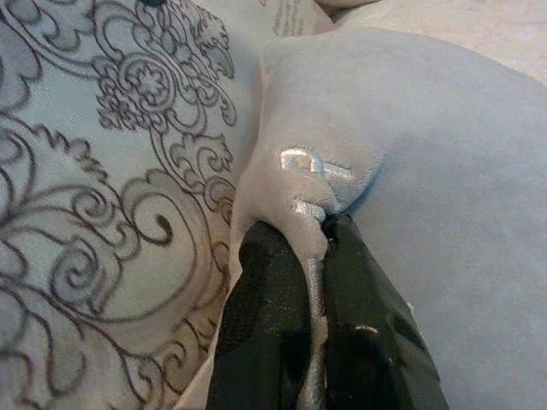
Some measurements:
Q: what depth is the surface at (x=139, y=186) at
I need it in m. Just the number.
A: 0.132
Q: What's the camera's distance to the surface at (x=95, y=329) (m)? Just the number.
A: 0.102
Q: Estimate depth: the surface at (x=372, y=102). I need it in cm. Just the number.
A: 12.8
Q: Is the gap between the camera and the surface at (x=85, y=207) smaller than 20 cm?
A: Yes
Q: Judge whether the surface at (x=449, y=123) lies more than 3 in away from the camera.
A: Yes
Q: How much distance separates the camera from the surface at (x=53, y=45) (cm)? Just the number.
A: 12.5
